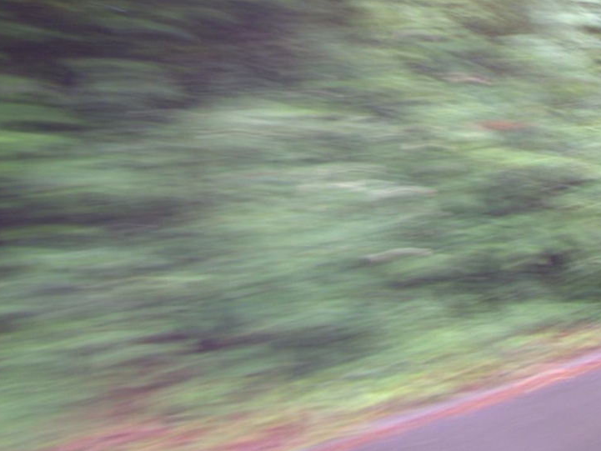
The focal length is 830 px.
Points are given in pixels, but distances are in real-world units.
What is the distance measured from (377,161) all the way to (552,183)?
165 centimetres

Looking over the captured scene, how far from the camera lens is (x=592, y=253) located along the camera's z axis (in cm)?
652

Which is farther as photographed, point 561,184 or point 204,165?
point 561,184

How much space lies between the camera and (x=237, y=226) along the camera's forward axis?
14.1ft

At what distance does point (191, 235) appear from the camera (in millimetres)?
4812

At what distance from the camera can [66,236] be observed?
3987mm

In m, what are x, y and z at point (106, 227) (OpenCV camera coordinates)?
(-1.03, 0.00, 4.41)

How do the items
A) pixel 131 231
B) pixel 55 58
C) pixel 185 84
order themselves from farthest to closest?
pixel 185 84
pixel 55 58
pixel 131 231

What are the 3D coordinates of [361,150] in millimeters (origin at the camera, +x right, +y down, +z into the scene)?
(442, -528, 5978)

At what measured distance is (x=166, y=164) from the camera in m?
4.55

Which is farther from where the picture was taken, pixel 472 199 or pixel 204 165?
pixel 472 199

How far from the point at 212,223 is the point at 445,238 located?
5.84 ft

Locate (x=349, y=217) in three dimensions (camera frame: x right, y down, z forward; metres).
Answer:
(0.31, -0.06, 5.21)

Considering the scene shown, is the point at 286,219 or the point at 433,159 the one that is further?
the point at 433,159

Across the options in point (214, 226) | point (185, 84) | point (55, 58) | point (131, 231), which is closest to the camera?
point (214, 226)

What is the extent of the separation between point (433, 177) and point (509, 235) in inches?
54.7

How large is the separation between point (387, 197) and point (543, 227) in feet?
4.16

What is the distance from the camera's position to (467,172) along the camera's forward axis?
589cm

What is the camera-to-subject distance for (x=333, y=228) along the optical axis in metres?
4.52

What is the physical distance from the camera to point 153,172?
4.12 m

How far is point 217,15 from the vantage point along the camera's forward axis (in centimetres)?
569

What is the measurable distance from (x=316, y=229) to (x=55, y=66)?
182cm

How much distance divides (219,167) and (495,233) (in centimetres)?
231
